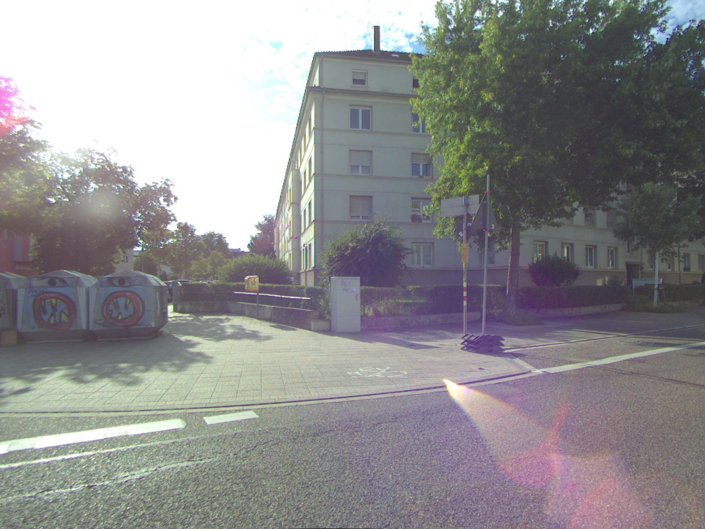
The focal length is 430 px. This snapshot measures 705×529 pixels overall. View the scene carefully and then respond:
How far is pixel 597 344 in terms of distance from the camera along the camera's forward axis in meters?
9.46

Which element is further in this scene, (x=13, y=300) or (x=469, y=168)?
(x=469, y=168)

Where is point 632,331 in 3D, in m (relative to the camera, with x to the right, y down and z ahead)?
(7.67, 1.78, 12.25)

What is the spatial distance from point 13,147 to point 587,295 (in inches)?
863

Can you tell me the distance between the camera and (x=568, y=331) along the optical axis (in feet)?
39.8

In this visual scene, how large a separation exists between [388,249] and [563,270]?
10.5m

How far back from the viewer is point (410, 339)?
31.6ft

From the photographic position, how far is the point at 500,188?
1244 cm

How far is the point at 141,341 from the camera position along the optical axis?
9.06 meters

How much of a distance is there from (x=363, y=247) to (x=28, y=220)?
11177mm

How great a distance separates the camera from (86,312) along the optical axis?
32.4ft

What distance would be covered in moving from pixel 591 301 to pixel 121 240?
22375 millimetres

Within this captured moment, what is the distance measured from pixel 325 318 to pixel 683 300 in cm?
2369

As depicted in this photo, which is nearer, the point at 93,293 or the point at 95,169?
the point at 93,293

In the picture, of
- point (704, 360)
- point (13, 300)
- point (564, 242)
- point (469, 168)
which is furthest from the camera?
point (564, 242)

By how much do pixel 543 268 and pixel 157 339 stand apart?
63.9 feet

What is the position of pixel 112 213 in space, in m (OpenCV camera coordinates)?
(-10.77, -2.21, 18.98)

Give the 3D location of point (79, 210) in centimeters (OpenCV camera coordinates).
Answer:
(-1140, -218, 1766)

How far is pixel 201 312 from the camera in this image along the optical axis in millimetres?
15710

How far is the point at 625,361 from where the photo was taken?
24.5ft

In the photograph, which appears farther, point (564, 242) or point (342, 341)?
point (564, 242)

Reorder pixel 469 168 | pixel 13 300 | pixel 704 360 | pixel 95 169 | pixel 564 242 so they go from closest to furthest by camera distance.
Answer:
1. pixel 704 360
2. pixel 13 300
3. pixel 469 168
4. pixel 95 169
5. pixel 564 242

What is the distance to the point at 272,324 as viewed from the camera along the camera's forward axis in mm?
11974
